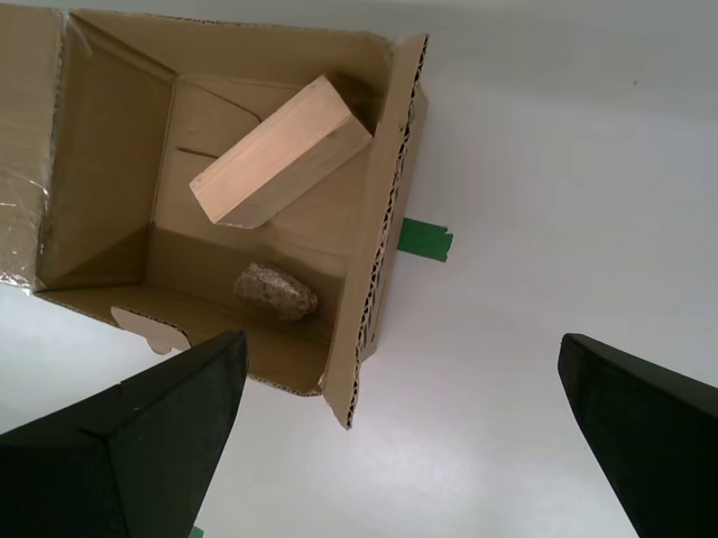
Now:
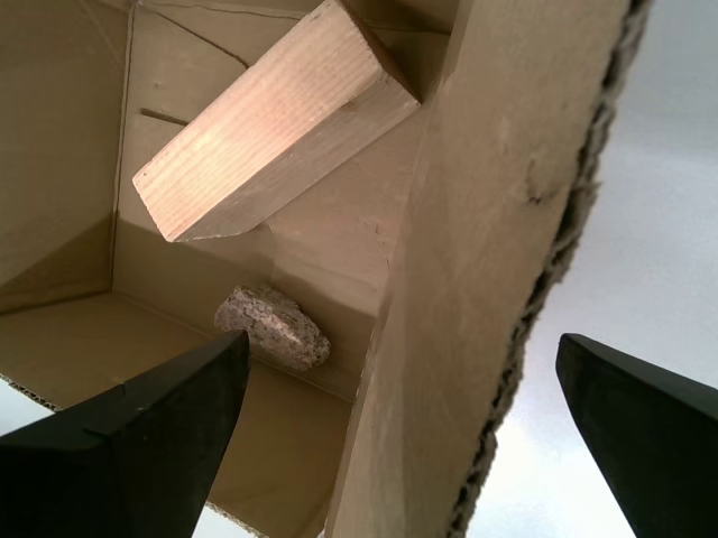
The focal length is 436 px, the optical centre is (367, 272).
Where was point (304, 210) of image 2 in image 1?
[298, 210]
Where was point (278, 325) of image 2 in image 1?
[283, 284]
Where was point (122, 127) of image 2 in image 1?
[162, 160]
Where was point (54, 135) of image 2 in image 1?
[121, 162]
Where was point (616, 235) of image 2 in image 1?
[496, 213]
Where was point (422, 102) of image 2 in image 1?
[373, 136]
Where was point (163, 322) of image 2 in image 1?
[188, 300]
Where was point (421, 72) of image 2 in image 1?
[372, 118]
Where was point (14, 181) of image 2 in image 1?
[94, 191]
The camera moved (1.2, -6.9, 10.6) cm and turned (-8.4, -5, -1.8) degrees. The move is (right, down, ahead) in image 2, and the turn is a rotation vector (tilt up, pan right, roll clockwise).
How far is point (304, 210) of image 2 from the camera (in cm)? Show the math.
Match in image 1: (298, 210)
Lens distortion: small
Without the rotation = (298, 210) rotated by (8.4, 5, 1.8) degrees = (338, 142)
Disparity in y = 142 - 210 = -68 px
Pixels from centre = 142 - 272 = -130 px
Depth = (focal length * move down - pixels from centre * move ahead) / disparity = (436 * (-6.9) - (-130) * 10.6) / (-68) = (-3008.4 - (-1378)) / (-68) = -1630.4 / (-68) = 24.0 cm
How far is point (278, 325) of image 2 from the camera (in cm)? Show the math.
Match in image 1: (283, 284)
Lens distortion: small
Without the rotation = (283, 284) rotated by (8.4, 5, 1.8) degrees = (322, 218)
Disparity in y = 218 - 325 = -107 px
Pixels from centre = 218 - 272 = -54 px
Depth = (focal length * move down - pixels from centre * move ahead) / disparity = (436 * (-6.9) - (-54) * 10.6) / (-107) = (-3008.4 - (-572.4)) / (-107) = -2436 / (-107) = 22.8 cm
